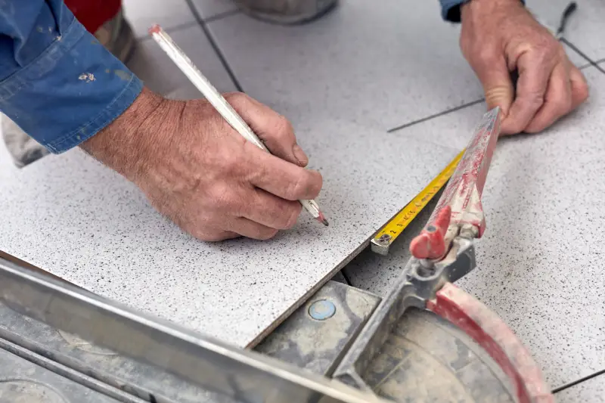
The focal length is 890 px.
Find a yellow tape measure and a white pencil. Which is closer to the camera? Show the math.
Yellow tape measure: pixel (412, 209), depth ≈ 64.0 cm
White pencil: pixel (218, 102), depth ≈ 57.8 cm
Depths: 57.8 < 64.0
Closer: white pencil
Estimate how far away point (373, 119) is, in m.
0.756
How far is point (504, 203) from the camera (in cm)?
65.5
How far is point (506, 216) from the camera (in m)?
0.644
